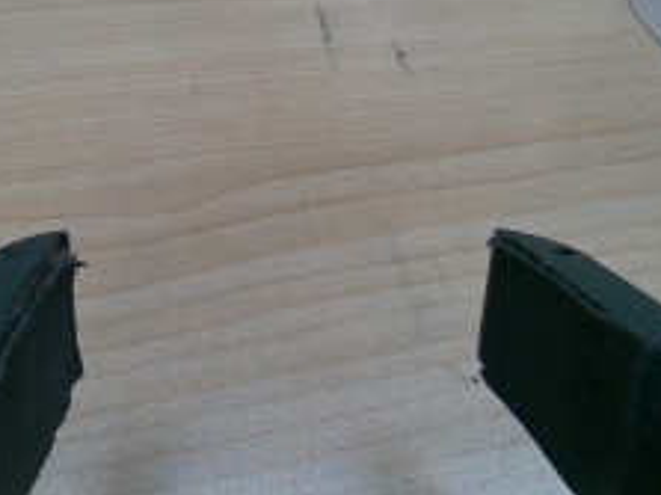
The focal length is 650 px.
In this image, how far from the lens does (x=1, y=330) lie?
0.216 feet

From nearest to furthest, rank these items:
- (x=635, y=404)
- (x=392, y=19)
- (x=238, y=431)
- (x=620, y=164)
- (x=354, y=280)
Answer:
(x=635, y=404), (x=238, y=431), (x=354, y=280), (x=620, y=164), (x=392, y=19)

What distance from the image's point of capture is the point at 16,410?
6.8cm

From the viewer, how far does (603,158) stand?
0.620 ft

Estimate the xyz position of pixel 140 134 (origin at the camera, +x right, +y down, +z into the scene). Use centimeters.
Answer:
(-5.4, -3.2, 17.7)

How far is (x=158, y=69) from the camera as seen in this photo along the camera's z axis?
0.193 m

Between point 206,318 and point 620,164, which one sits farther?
point 620,164

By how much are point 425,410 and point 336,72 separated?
107mm

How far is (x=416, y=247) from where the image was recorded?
0.165 m

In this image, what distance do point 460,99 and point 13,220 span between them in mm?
131

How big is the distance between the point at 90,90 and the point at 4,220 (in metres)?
0.052

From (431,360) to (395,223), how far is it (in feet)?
0.124

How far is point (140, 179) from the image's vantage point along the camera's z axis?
16.7 cm

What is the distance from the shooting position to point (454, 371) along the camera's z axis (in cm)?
14.6

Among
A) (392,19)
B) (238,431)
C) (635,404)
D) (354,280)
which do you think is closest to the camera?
(635,404)

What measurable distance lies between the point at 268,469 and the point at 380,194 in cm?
7.8

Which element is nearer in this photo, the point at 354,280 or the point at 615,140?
the point at 354,280

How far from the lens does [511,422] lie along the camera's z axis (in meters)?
0.141

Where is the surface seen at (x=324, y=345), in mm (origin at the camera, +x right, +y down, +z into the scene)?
(-2, 22, 146)

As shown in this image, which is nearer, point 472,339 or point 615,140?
point 472,339

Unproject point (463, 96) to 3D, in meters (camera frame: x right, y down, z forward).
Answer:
(0.038, -0.045, 0.198)

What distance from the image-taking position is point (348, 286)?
0.156m

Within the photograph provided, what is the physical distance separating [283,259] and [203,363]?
0.033 m
